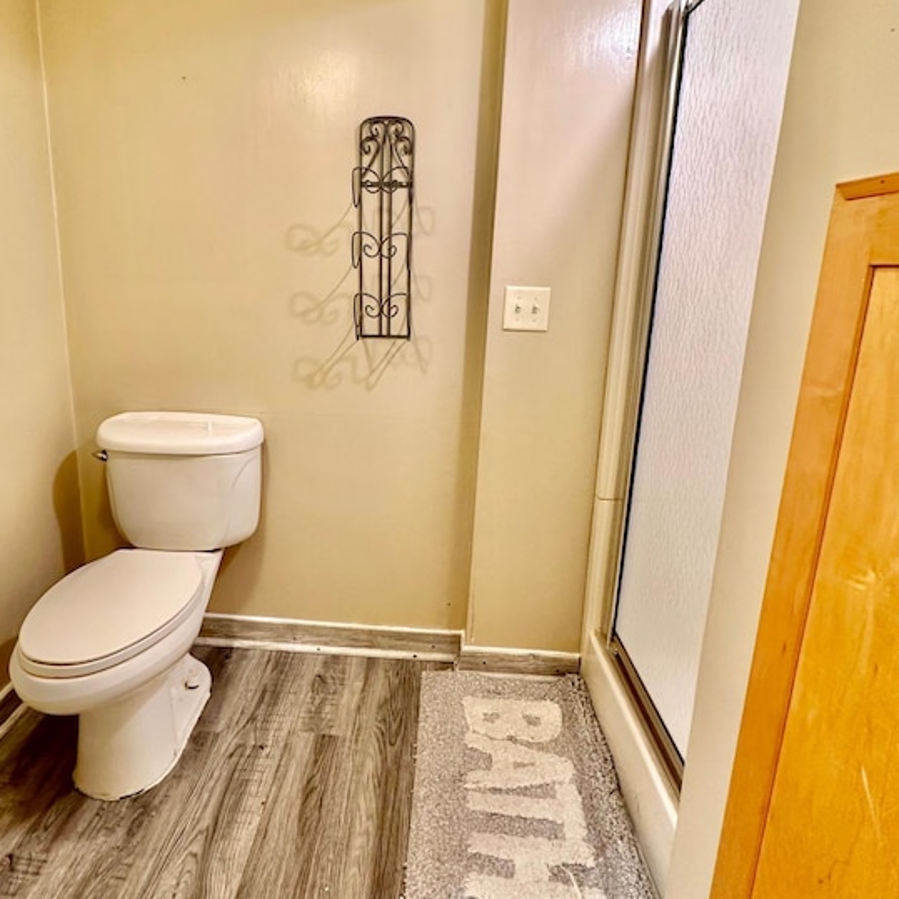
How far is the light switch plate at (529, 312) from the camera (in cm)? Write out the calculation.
Edges: (502, 309), (549, 309)
True size: about 12.6 cm
Apparent size = 549 - 502 = 47 px
Focal length: about 610 px
Depth = focal length * true size / apparent size = 610 * 12.6 / 47 = 163.5 cm
